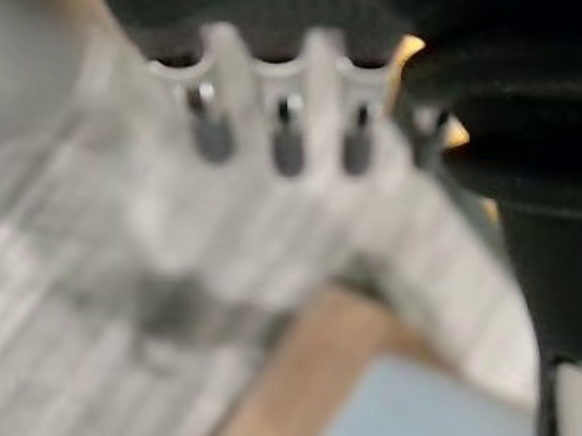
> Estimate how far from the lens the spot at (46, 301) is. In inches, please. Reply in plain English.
From the viewpoint of this photo, the spot at (46, 301) is 21.9 inches away.
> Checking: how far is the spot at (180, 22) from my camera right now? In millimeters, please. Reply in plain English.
The spot at (180, 22) appears at a camera distance of 78 millimeters.
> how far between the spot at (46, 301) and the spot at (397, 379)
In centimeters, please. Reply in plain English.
The spot at (46, 301) and the spot at (397, 379) sit about 43.5 centimeters from each other.
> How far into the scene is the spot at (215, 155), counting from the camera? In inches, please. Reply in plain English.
The spot at (215, 155) is at a depth of 6.2 inches.
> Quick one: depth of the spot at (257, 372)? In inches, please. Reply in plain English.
The distance between the lens and the spot at (257, 372) is 27.5 inches.
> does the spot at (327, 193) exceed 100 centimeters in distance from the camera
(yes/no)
No.
